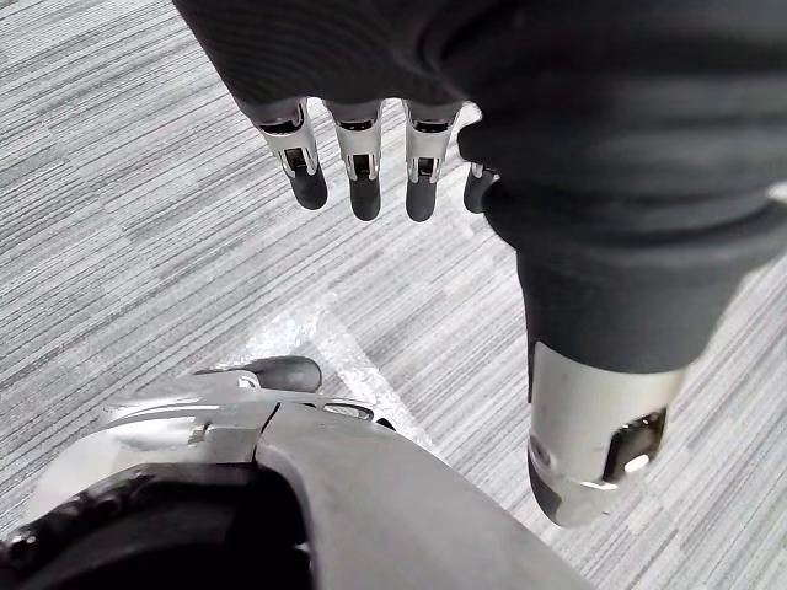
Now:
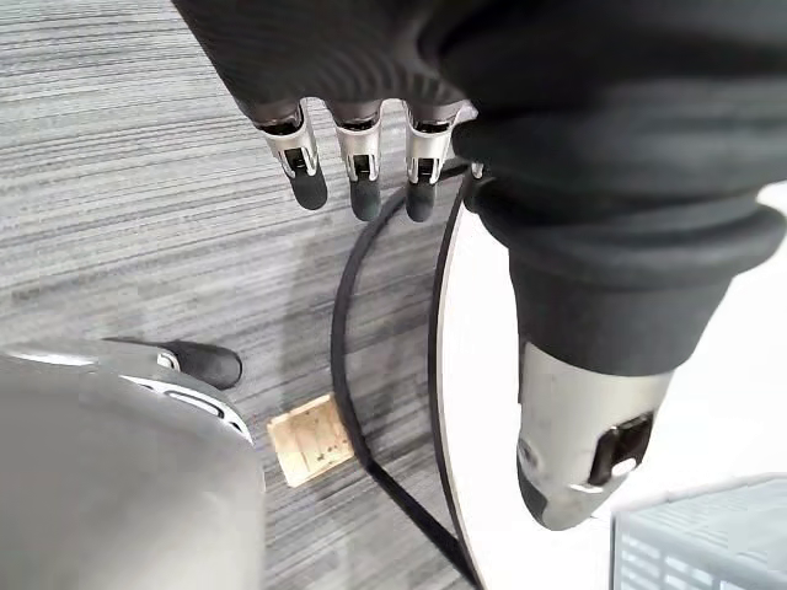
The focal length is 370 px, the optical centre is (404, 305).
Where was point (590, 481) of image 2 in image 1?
on the gripper
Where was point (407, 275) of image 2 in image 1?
hidden
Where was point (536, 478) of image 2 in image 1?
on the gripper
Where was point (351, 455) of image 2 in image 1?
hidden
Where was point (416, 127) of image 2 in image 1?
on the gripper
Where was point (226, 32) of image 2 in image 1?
on the gripper
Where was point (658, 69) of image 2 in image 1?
on the gripper
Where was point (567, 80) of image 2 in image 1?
on the gripper
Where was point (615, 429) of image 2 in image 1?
on the gripper
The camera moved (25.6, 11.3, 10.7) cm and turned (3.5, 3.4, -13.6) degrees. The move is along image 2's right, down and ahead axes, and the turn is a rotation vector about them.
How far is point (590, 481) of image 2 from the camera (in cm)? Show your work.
Match in image 1: it moves with the camera, so can't triangulate
Depth ≈ 7.7 cm
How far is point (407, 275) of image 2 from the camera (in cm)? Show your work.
Match in image 1: hidden, so can't triangulate
Depth ≈ 76.1 cm
